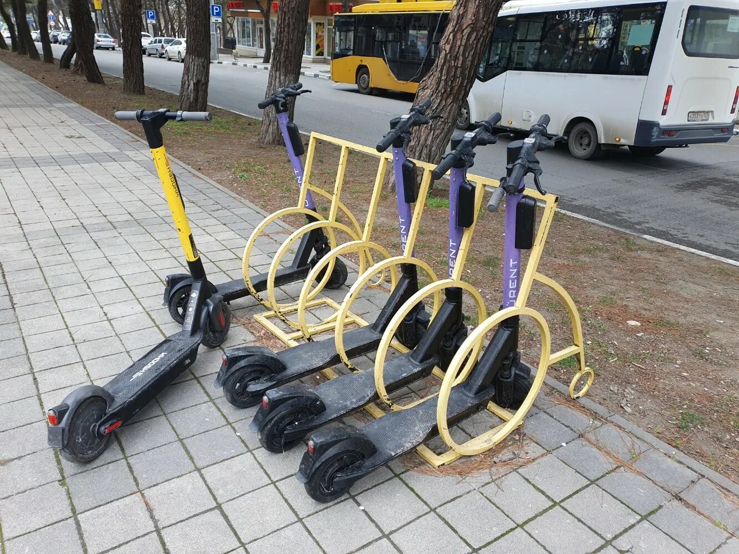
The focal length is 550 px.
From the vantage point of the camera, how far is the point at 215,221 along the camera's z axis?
5.90 m

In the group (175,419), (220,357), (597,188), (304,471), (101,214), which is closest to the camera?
(304,471)

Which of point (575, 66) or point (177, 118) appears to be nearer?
point (177, 118)

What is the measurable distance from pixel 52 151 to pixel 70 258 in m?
5.14

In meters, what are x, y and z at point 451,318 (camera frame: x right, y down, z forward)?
(0.45, 0.23, 3.02)

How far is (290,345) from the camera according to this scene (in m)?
3.58

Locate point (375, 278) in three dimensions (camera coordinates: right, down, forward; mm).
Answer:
(47, 12, 4680)

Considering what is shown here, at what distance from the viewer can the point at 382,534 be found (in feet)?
7.43

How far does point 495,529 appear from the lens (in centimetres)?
232

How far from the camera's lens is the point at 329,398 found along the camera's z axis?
2809 mm

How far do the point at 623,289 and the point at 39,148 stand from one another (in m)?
9.06

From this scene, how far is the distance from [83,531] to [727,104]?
37.8ft

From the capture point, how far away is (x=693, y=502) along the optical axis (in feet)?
8.20

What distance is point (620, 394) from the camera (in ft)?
10.8

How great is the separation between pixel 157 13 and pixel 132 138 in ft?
159

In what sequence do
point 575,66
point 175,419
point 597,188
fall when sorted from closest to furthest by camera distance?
point 175,419, point 597,188, point 575,66

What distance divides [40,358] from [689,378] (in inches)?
159

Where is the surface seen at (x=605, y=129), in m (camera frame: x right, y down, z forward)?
(4.30, -2.69, 10.02)

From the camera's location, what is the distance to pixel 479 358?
10.6 feet

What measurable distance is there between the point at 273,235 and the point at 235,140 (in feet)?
17.3

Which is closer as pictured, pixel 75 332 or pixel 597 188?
pixel 75 332

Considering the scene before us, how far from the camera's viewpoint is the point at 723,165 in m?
10.3

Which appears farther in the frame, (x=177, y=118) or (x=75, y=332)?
(x=75, y=332)
